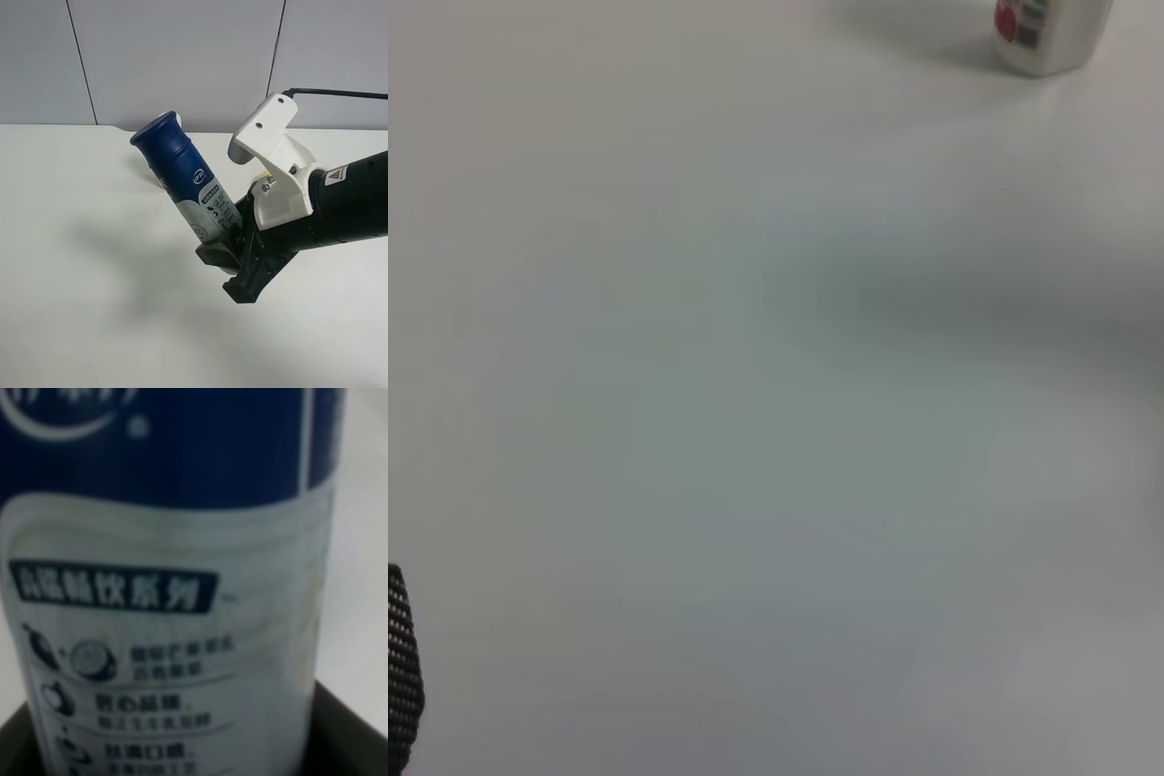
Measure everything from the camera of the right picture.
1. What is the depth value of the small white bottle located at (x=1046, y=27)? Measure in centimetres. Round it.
It's 51 centimetres away.
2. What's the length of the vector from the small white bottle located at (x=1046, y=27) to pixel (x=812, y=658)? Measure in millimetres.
About 344 millimetres.
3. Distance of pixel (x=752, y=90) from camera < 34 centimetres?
nope
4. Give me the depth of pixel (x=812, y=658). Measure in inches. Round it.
14 inches from the camera.
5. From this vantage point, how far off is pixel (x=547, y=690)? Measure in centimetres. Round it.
Maybe 36 centimetres.
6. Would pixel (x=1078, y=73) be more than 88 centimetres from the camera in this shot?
nope
